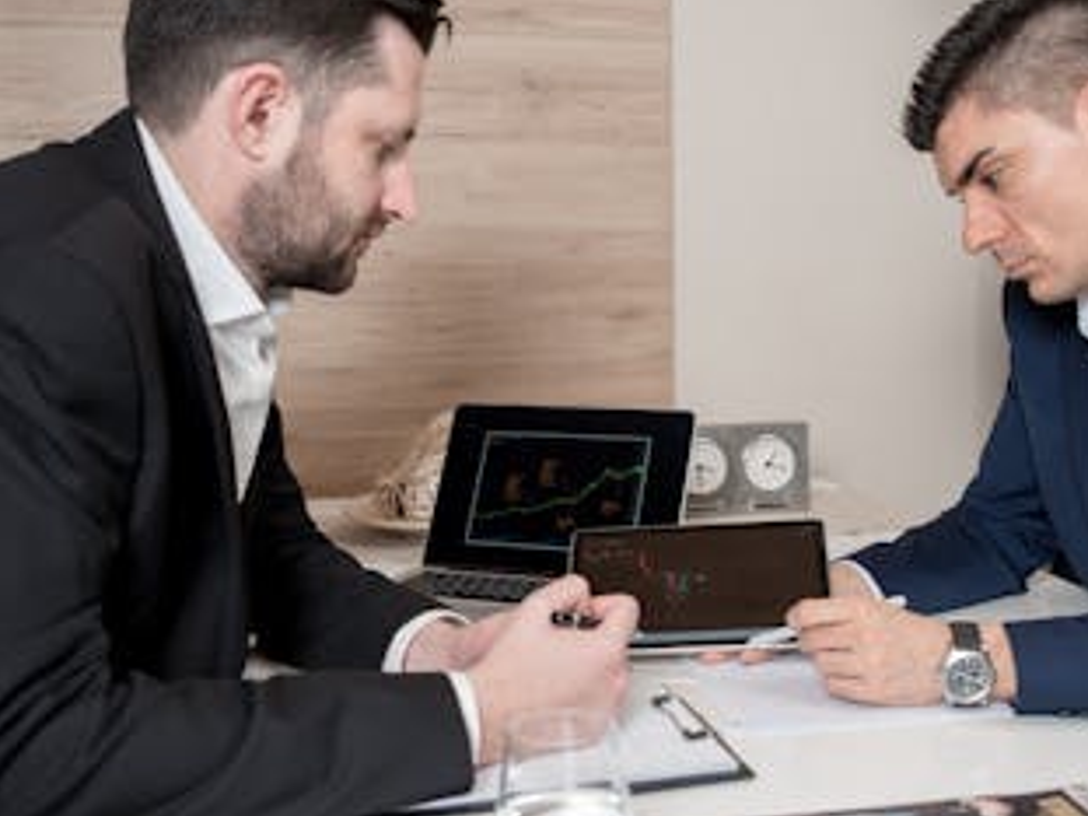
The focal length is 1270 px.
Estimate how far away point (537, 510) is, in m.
1.657
